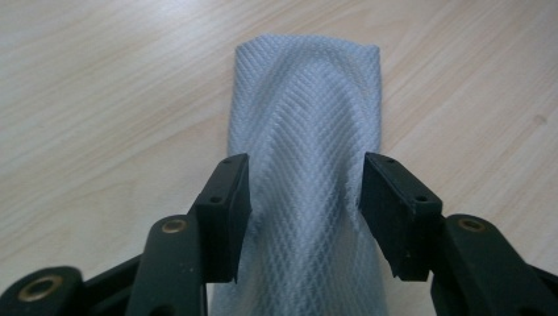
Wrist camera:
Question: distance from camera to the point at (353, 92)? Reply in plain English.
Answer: About 12cm from the camera.

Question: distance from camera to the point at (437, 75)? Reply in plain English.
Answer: About 15cm from the camera.

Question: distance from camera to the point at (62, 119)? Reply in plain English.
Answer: About 14cm from the camera.

